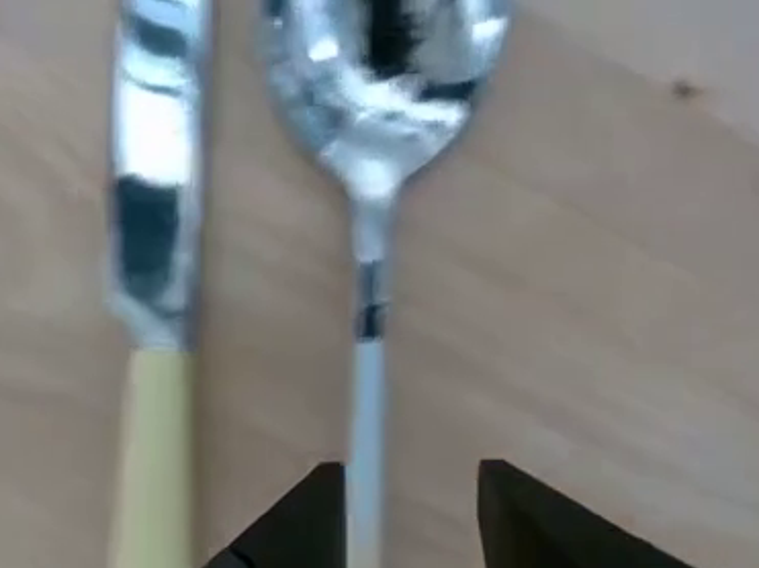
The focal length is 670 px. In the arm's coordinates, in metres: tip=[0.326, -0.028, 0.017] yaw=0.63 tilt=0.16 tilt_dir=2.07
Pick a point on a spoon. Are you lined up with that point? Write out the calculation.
Spoon: at (371, 297)
Going straight down, the gripper lands at: (391, 434)
Gap right in the picture ≈ -0.004 m
Gap up in the picture ≈ 0.028 m
Picture right, in the arm's axes = (cos(yaw), sin(yaw)) = (cos(0.63), sin(0.63)) = (0.808, 0.589)
Picture up, in the arm's axes = (-sin(yaw), cos(yaw)) = (-0.589, 0.808)
Move = gap right · picture right + gap up · picture up = -0.004 · (0.808, 0.589) + 0.028 · (-0.589, 0.808) = (-0.020, 0.020) m
Target = tip + move = (0.326, -0.028) + (-0.020, 0.020) = (0.306, -0.008) m
Distance to move = √((-0.020)² + 0.020²) = 0.028 m
Lined up (within 0.02 m)? 0.028 ≥ 0.02, so no
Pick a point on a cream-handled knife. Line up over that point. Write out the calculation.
Cream-handled knife: at (152, 403)
Going straight down, the gripper lands at: (391, 434)
Gap right in the picture ≈ -0.048 m
Gap up in the picture ≈ 0.008 m
Picture right, in the arm's axes = (cos(yaw), sin(yaw)) = (cos(0.63), sin(0.63)) = (0.808, 0.589)
Picture up, in the arm's axes = (-sin(yaw), cos(yaw)) = (-0.589, 0.808)
Move = gap right · picture right + gap up · picture up = -0.048 · (0.808, 0.589) + 0.008 · (-0.589, 0.808) = (-0.043, -0.022) m
Target = tip + move = (0.326, -0.028) + (-0.043, -0.022) = (0.283, -0.050) m
Distance to move = √((-0.043)² + (-0.022)²) = 0.048 m
Lined up before the move (within 0.02 m)? 0.048 ≥ 0.02, so no
